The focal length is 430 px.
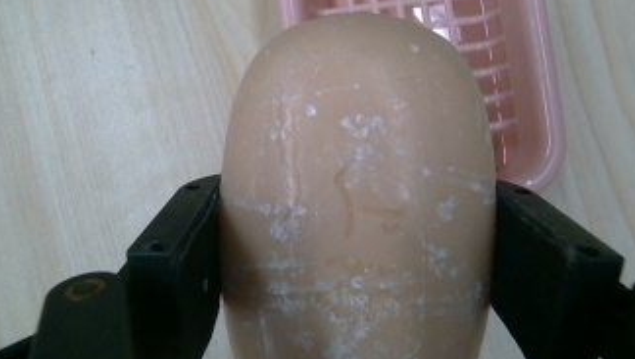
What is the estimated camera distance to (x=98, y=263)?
0.538 ft

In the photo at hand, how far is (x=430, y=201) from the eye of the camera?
2.69 inches

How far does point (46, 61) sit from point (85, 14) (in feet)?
0.079

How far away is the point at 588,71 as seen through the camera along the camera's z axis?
0.167m

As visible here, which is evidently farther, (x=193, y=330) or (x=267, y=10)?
(x=267, y=10)

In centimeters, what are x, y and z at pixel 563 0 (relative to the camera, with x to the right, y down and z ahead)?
(9.7, -7.0, 16.7)

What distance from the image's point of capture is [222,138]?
0.541 ft

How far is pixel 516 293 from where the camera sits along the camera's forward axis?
3.00 inches

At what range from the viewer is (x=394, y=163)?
6.7 cm

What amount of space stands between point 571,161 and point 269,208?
0.145 m

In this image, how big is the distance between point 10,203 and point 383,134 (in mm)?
164

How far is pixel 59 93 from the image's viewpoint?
0.164 m

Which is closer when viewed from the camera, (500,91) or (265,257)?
(265,257)

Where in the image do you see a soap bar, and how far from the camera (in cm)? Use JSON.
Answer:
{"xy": [359, 203], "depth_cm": 6.7}

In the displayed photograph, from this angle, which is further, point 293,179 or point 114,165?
point 114,165

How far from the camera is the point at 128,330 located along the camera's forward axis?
5.5 centimetres

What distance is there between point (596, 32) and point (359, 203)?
15.6 cm

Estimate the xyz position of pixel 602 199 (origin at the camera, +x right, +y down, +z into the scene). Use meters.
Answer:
(0.111, 0.008, 0.167)
